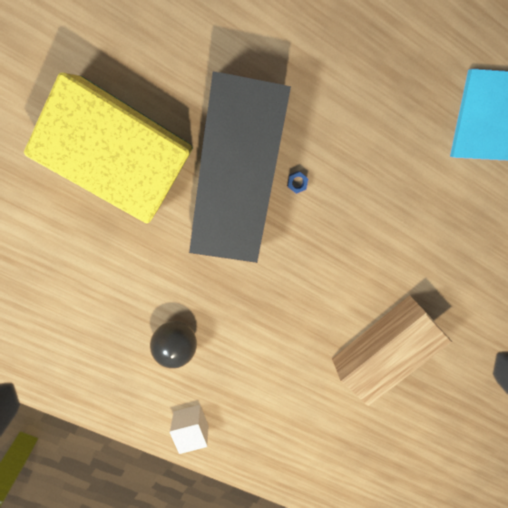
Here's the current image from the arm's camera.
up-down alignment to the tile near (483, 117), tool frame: up by 4.0 cm
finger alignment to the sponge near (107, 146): left by 9.9 cm, up by 2.3 cm
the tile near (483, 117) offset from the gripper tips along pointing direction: 27.7 cm
